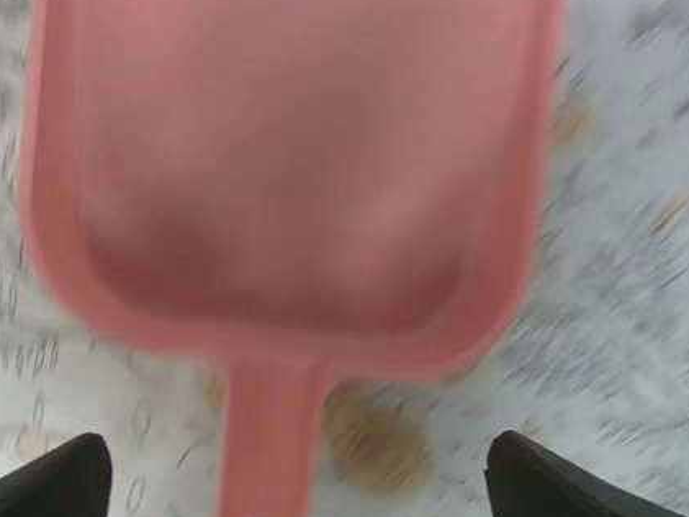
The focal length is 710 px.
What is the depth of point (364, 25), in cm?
20.7
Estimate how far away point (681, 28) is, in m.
0.222
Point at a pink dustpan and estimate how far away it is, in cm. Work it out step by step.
Position in the image: (282, 151)
Edges: (61, 303), (509, 318)
Size in the image = sqrt((509 - 61)**2 + (318 - 303)**2) = 448 px
True size ~ 13.4 cm
Depth = focal length * true size / size in the image = 710 * 13.4 / 448 = 21.2 cm
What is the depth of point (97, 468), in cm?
14.3
